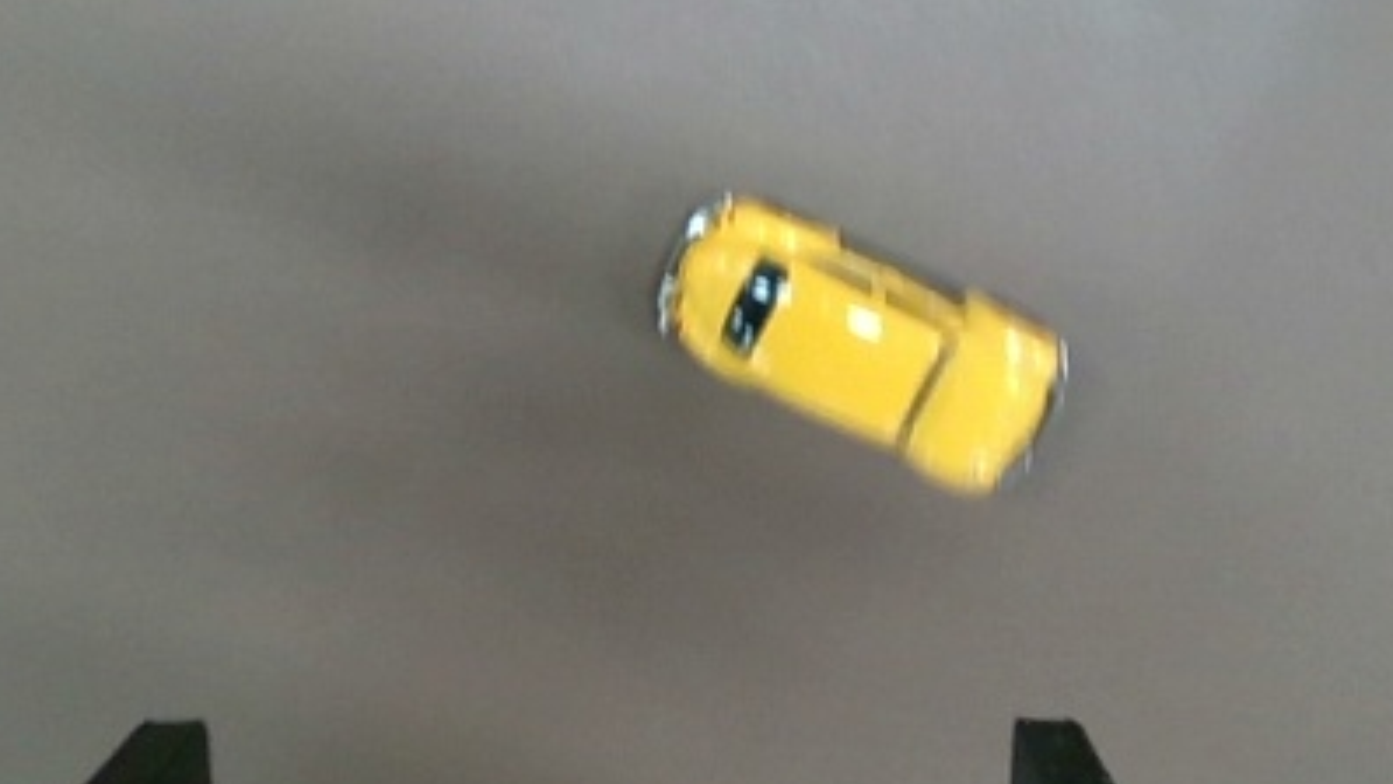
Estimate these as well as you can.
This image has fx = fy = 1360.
Jaw opening for the yellow car? (Unit: inches) A rough figure will do. Tell me briefly.
=> Looks like 2 in.
In the real world, how long is the yellow car? (Unit: inches) A rough figure will do. Tell me briefly.
=> 4 in.
Along the viewing direction, how far away is the yellow car? (Unit: inches) A rough figure will do. Answer in a sentence.
=> I'd say 14 in.
